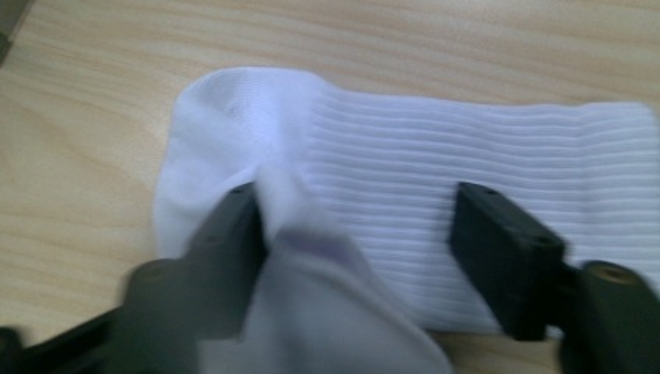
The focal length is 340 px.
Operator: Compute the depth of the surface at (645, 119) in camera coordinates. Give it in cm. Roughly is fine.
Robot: 11 cm
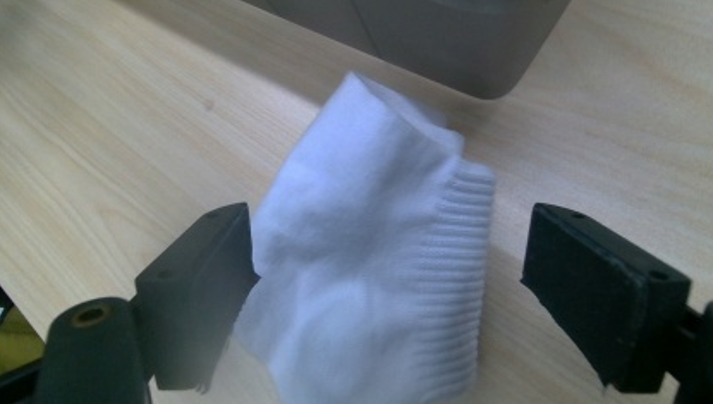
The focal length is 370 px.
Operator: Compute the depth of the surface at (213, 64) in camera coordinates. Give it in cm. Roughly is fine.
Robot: 20 cm
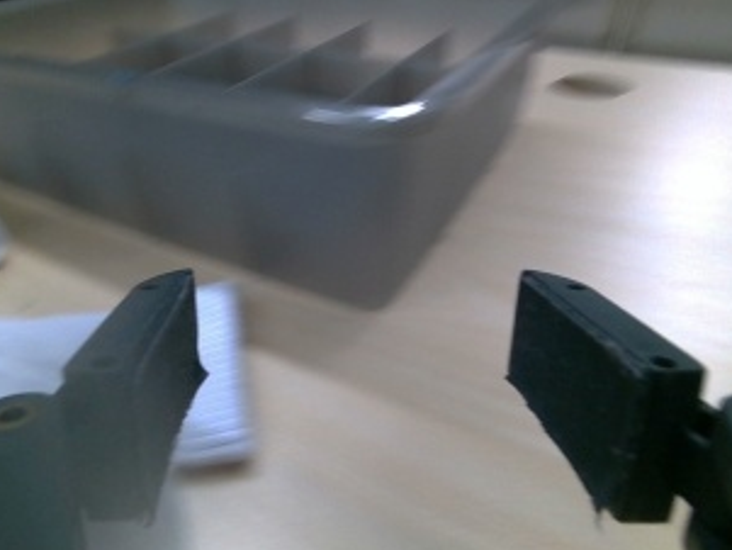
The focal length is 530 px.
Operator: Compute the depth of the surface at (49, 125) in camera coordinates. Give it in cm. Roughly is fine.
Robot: 21 cm
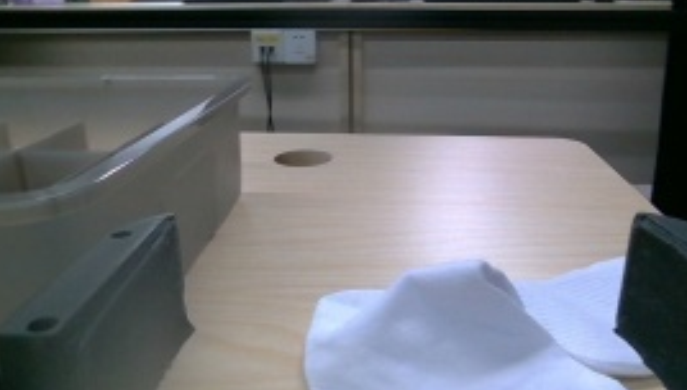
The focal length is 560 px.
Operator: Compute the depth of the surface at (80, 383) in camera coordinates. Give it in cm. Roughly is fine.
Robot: 6 cm
